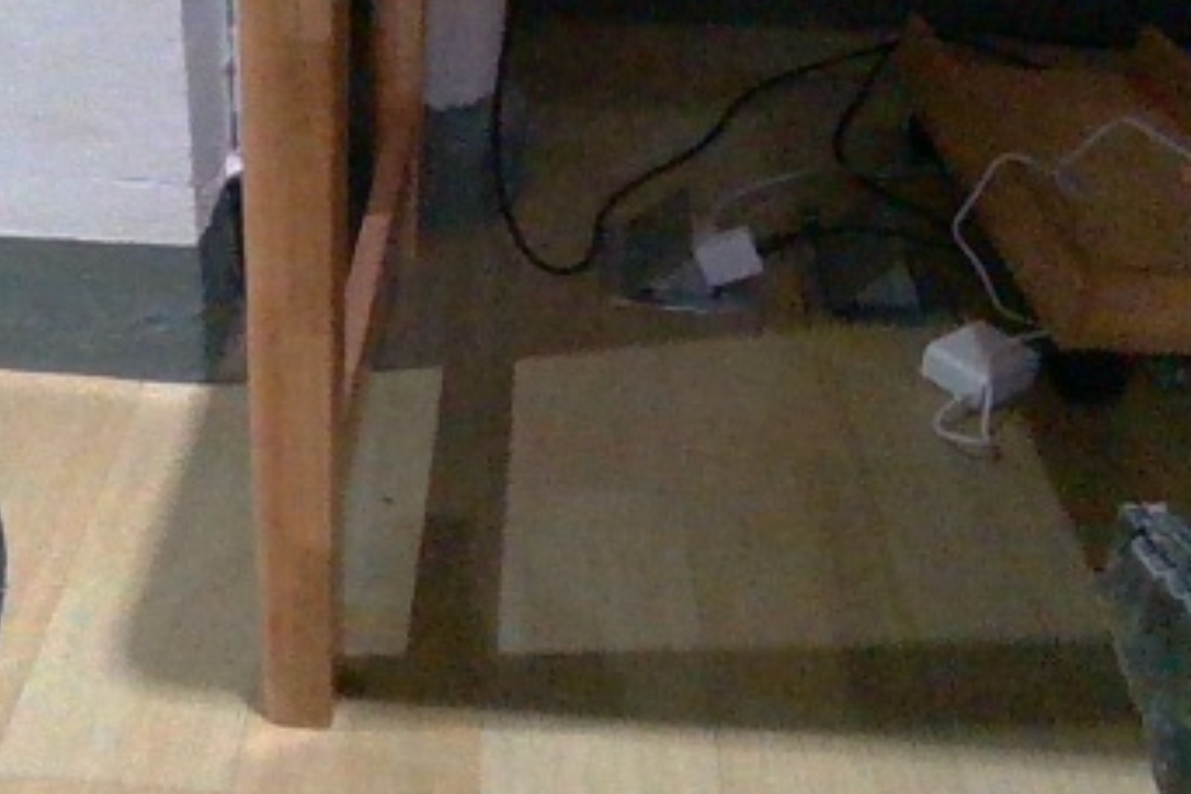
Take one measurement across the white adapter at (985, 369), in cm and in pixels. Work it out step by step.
True size ≈ 6.6 cm
Edge pixels: (934, 341), (1023, 390)
Size in pixels = √((1023 − 934)² + (390 − 341)²) = 102 px
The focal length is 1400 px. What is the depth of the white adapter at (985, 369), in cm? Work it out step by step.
Distance = focal length × true size / size in pixels = 1400 × 6.6 / 102 = 90.6 cm
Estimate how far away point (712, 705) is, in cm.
72.9
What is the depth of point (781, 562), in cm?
82.3
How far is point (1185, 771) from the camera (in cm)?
9.1
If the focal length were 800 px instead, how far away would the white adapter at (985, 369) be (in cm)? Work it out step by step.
Distance = focal length × true size / size in pixels = 800 × 6.6 / 102 = 51.8 cm
